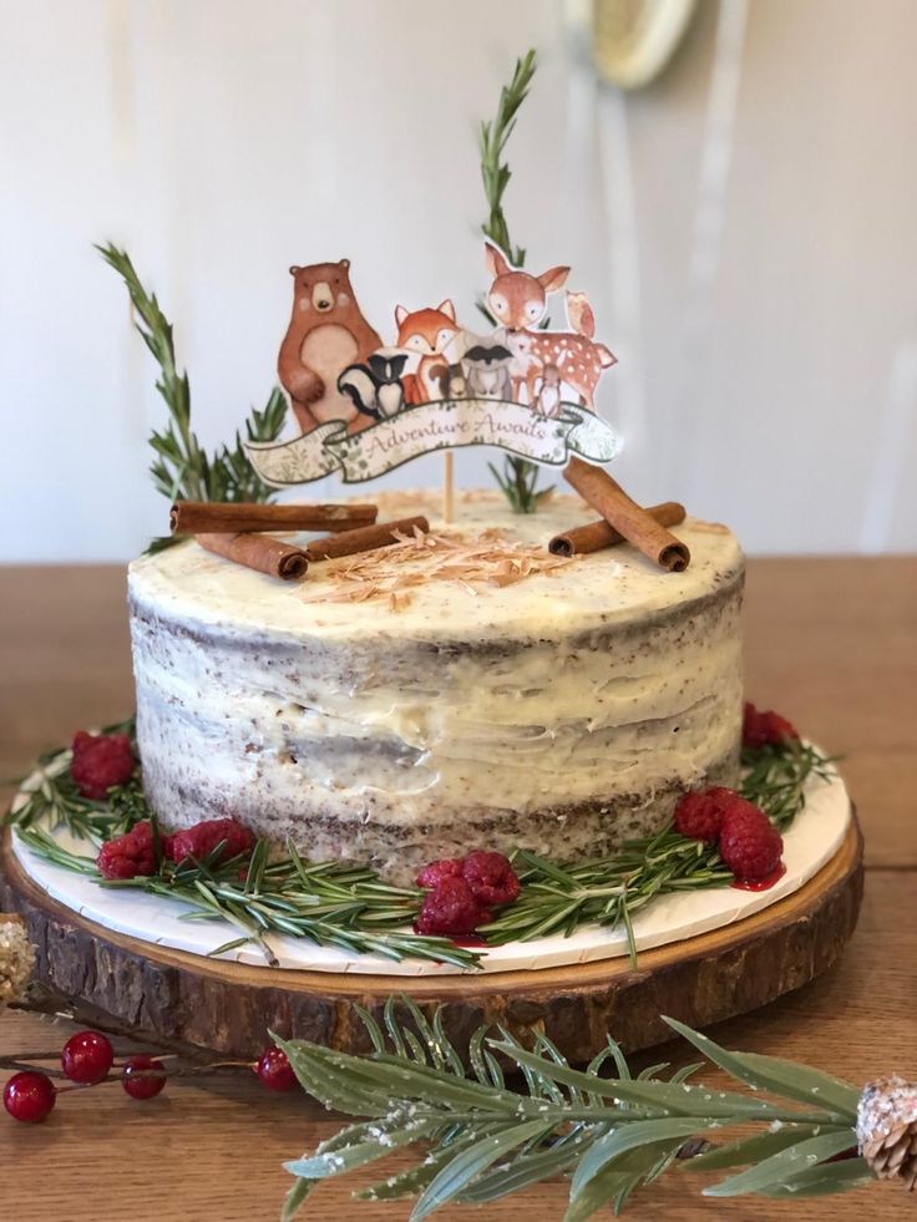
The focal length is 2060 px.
depth to the cake topper	73.6 cm
the naked cake @ column 439, row 691 depth from viewpoint	64.0 cm
the cinnamon stick @ column 262, row 516 camera range	71.8 cm
lens-to-raspberry @ column 209, row 841 distance	65.6 cm
shallower of the spot at pixel column 282, row 466 and the spot at pixel column 607, row 1035	the spot at pixel column 607, row 1035
camera range to the spot at pixel column 330, row 713	64.5 cm
the spot at pixel column 18, row 885 observed depth	67.5 cm
the naked cake @ column 439, row 691–the cake topper @ column 436, row 380 distance	14.4 cm
